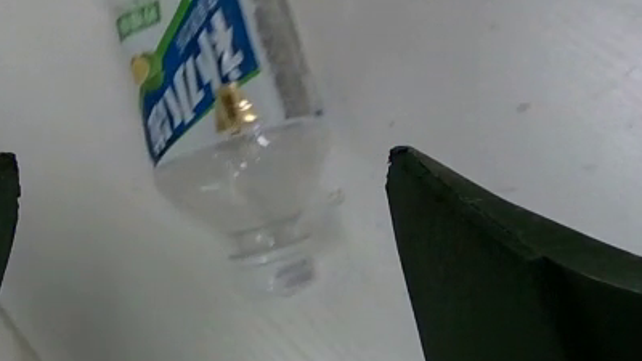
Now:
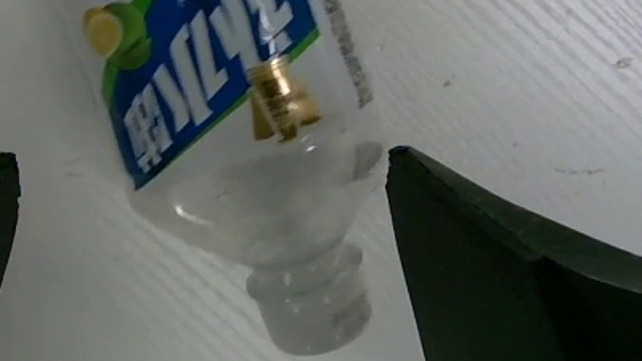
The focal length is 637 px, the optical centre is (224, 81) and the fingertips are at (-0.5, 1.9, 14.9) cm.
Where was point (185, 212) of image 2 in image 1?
[181, 184]
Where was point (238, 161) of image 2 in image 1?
[206, 144]
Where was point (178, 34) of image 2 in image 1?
[178, 69]
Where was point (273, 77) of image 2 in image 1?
[230, 94]
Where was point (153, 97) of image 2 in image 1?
[163, 106]
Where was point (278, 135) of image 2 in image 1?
[231, 128]
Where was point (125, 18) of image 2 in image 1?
[151, 61]
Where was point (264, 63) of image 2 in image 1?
[224, 85]
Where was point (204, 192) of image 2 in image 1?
[190, 167]
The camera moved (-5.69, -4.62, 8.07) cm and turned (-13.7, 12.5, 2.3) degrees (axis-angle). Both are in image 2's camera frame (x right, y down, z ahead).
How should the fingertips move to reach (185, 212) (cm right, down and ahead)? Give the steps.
Same point in image 1: (181, 184)
Lens distortion: small
With the camera's turn undone = (181, 184) rotated by (13.7, -12.5, -2.3) degrees = (39, 36)
Parallax in y = 36 - 212 = -176 px
Pixels from centre = 36 - 81 = -45 px
Depth = (focal length · move down - pixels from centre · move ahead) / parallax = (637 · (-4.62) - (-45) · 8.07) / (-176) = (-2942.94 - (-363.15)) / (-176) = -2579.79 / (-176) = 14.7 cm
Right of the camera = (x - centre x) · depth / focal length = (185 - 224) · 14.7 / 637 = -0.9 cm
Down from the camera = (y - centre y) · depth / focal length = (212 - 81) · 14.7 / 637 = 3.0 cm
From the fingertips = (right, down, depth) - fingertips = (-0.9, 3.0, 14.7) - (-0.5, 1.9, 14.9) = (-0.4, 1.1, -0.2) cm
Would closing now pinch that exact spot? yes
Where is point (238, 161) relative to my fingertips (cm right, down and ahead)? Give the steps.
Same point in image 1: (206, 144)
Lens distortion: small
With the camera's turn undone = (206, 144) rotated by (13.7, -12.5, -2.3) degrees = (62, -7)
Parallax in x = 62 - 238 = -176 px
Pixels from centre = 62 - 224 = -162 px
Depth = (focal length · move right - pixels from centre · move ahead) / parallax = (637 · (-5.69) - (-162) · 8.07) / (-176) = (-3624.53 - (-1307.34)) / (-176) = -2317.19 / (-176) = 13.2 cm
Right of the camera = (x - centre x) · depth / focal length = (238 - 224) · 13.2 / 637 = 0.3 cm
Down from the camera = (y - centre y) · depth / focal length = (161 - 81) · 13.2 / 637 = 1.7 cm
From the fingertips = (right, down, depth) - fingertips = (0.3, 1.7, 13.2) - (-0.5, 1.9, 14.9) = (0.8, -0.2, -1.7) cm
Would closing now pinch that exact spot? maybe
